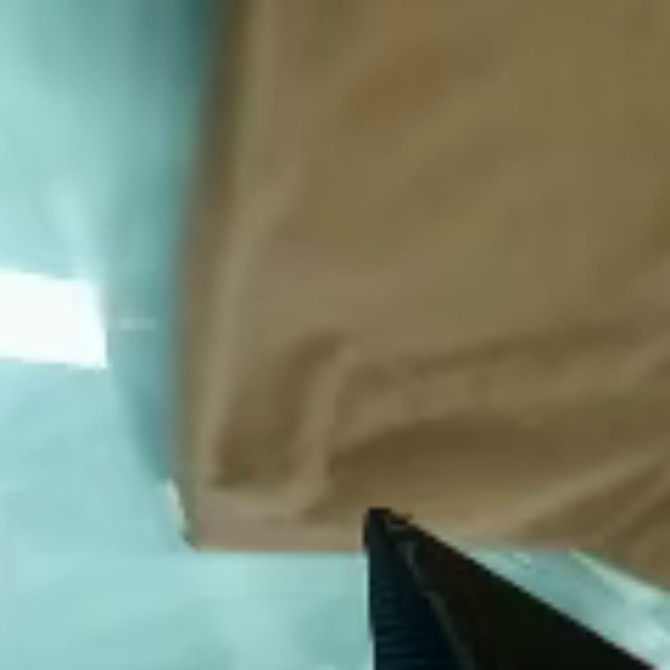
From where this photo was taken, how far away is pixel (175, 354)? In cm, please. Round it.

27cm

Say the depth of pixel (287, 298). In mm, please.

271mm

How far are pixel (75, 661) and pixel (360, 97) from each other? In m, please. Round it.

0.16m

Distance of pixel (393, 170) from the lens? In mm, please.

262mm

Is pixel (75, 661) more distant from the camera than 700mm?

Nope

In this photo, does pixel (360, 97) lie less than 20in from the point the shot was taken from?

Yep

